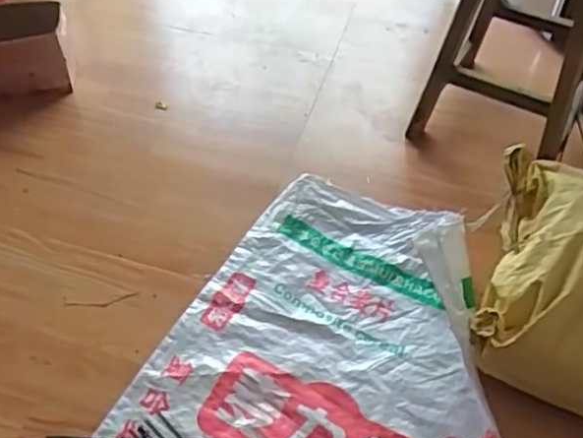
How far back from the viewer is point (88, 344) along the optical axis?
3.843ft

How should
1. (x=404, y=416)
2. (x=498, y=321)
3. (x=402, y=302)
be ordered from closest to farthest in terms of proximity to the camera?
(x=498, y=321), (x=404, y=416), (x=402, y=302)

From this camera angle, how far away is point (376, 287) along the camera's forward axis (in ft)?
4.24

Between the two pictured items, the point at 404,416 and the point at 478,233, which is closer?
the point at 404,416

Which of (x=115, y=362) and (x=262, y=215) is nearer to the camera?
(x=115, y=362)

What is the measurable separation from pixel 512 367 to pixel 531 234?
224 mm

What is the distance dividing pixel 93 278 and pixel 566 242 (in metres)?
0.87

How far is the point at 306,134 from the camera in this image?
160.0 centimetres

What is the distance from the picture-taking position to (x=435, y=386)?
1155mm

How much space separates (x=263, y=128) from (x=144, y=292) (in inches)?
22.30

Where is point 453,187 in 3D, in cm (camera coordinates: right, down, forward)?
(37.5, -7.6, 152.2)

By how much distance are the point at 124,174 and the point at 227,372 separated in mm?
559

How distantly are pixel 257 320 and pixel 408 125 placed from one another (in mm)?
670

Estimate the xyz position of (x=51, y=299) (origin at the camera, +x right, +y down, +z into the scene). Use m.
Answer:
(-0.481, 0.162, 1.249)

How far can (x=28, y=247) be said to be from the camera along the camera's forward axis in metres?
1.33

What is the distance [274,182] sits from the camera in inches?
57.18

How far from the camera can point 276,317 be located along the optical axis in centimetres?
123.9

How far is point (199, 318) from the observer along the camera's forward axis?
1219mm

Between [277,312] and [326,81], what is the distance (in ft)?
2.55

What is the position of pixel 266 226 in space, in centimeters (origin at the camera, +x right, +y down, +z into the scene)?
(-5.5, 1.6, 137.8)

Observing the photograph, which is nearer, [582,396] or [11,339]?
[582,396]

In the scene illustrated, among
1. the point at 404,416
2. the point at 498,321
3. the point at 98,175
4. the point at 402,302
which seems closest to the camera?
the point at 498,321

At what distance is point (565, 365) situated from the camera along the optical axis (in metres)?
1.03
